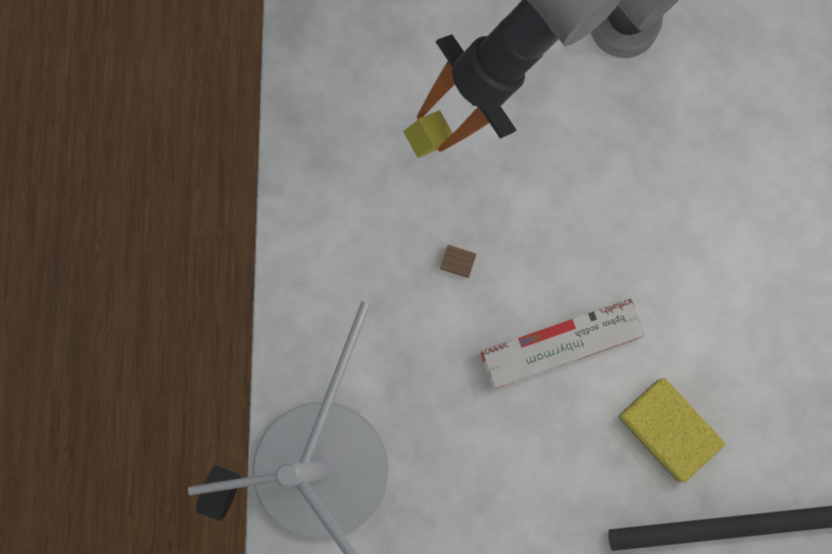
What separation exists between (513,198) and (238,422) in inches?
41.10

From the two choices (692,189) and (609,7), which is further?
(692,189)

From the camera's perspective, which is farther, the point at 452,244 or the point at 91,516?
the point at 91,516

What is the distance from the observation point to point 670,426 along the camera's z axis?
1294mm

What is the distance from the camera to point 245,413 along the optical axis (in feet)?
7.285

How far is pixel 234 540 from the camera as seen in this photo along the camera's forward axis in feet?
7.159

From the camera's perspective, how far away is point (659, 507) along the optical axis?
1.311 m

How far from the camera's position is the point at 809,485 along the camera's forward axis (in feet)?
4.313

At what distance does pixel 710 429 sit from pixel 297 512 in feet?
1.602

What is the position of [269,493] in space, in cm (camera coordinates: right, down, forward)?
(-17.1, 25.3, 130.2)

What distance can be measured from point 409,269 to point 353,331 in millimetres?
270

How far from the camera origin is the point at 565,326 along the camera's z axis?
51.58 inches

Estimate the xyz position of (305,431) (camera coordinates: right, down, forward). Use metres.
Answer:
(-0.130, 0.182, 1.313)

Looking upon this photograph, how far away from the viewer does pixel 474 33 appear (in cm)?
140.4

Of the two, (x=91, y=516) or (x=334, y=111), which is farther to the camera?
(x=91, y=516)

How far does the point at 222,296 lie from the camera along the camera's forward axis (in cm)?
225.8

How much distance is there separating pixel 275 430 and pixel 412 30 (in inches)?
20.67
